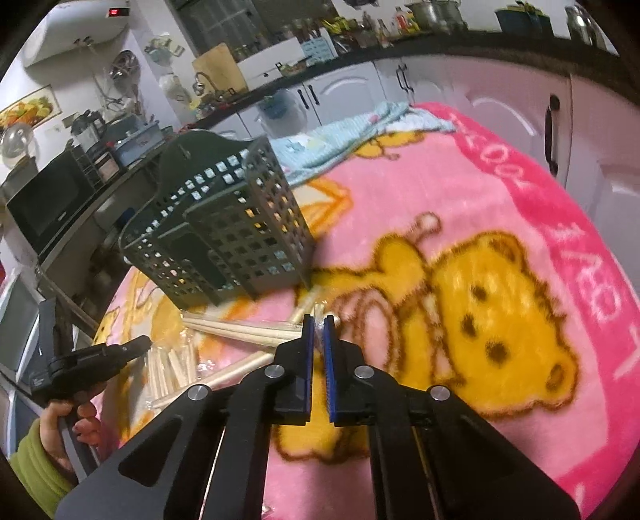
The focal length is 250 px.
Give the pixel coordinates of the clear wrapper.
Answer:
(320,320)

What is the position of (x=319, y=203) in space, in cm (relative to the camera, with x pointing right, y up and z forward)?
(0.2, 7.5, 30.5)

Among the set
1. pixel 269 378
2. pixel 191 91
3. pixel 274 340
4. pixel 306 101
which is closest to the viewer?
pixel 269 378

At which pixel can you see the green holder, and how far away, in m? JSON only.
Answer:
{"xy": [224, 240], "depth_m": 0.182}

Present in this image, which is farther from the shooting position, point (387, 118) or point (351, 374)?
point (387, 118)

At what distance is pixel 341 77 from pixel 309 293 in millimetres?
1326

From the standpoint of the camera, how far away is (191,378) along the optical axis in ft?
0.599

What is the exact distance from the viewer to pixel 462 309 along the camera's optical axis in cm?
14.6

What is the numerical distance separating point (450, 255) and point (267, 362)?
0.163 meters

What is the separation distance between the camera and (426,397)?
0.066m

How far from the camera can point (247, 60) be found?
133.1cm

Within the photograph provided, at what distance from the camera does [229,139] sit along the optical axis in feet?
0.627

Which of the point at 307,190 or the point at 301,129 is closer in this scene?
the point at 307,190

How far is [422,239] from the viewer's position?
0.655 feet

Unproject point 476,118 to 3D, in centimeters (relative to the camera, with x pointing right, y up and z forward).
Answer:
(36.5, 33.3, 40.5)

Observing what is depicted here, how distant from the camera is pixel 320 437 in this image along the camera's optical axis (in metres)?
0.125

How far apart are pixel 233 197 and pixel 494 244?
0.203m

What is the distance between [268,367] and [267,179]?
13.9 cm

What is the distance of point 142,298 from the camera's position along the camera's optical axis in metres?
0.340
